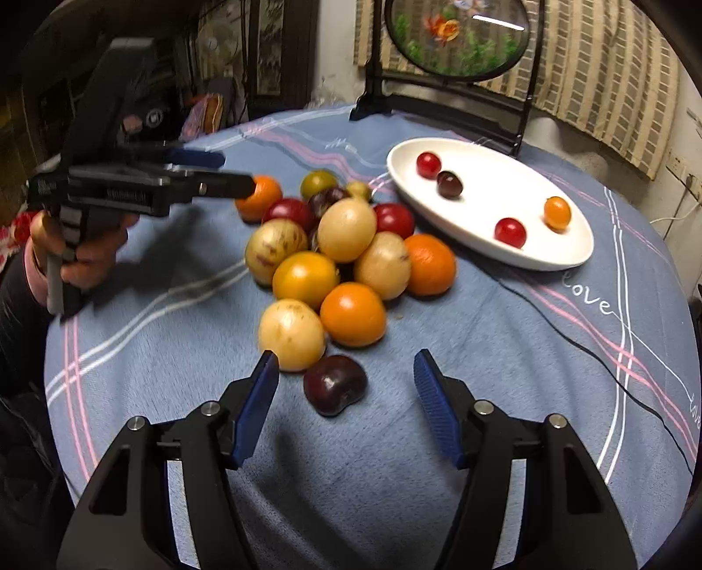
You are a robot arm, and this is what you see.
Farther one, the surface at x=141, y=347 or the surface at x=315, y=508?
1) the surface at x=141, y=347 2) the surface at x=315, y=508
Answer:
1
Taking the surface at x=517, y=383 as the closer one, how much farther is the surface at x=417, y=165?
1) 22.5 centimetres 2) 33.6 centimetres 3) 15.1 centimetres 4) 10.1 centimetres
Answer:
3
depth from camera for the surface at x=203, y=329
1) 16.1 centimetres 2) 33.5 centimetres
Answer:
1
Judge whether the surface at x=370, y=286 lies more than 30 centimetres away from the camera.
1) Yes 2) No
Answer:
2
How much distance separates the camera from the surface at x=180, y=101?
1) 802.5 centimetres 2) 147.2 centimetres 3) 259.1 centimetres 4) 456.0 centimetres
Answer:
3
